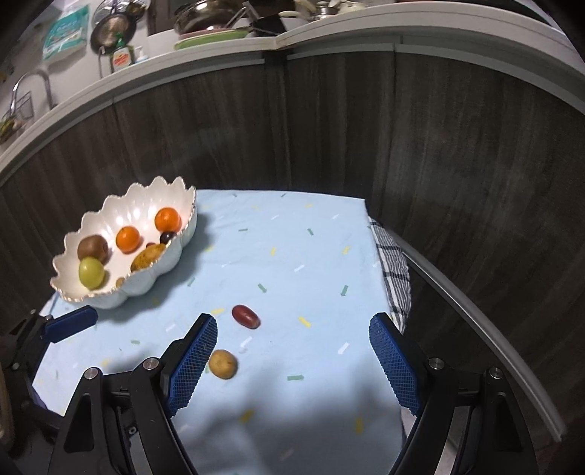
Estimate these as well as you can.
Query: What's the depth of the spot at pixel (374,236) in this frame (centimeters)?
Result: around 32.1cm
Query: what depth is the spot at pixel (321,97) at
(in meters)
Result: around 0.431m
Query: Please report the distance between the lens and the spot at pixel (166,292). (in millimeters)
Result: around 271mm
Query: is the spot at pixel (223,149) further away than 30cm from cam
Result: yes
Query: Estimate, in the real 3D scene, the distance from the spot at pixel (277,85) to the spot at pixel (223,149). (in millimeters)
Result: around 238mm
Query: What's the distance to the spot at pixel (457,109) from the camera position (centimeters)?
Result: around 19.8cm
